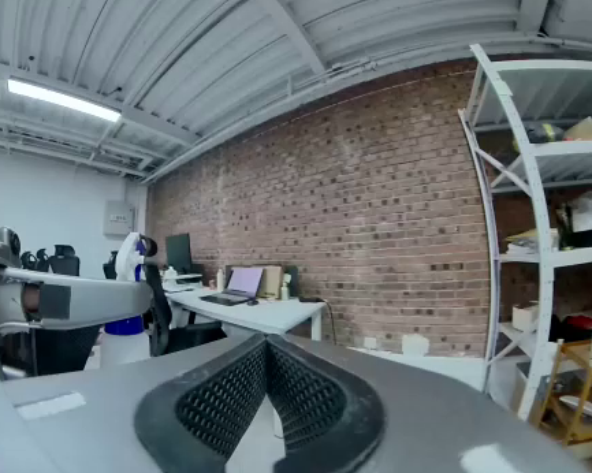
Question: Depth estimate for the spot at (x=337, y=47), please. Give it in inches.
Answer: The depth is 55.7 inches.

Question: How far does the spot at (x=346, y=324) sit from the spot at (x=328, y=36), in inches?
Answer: Around 90.8 inches.

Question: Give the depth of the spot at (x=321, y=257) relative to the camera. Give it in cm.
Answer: The camera is 159.8 centimeters from the spot at (x=321, y=257).

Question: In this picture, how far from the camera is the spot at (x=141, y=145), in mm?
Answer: The camera is 2473 millimeters from the spot at (x=141, y=145).

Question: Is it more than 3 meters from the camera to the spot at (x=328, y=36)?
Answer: no

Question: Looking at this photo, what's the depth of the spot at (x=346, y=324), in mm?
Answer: About 1470 millimeters.

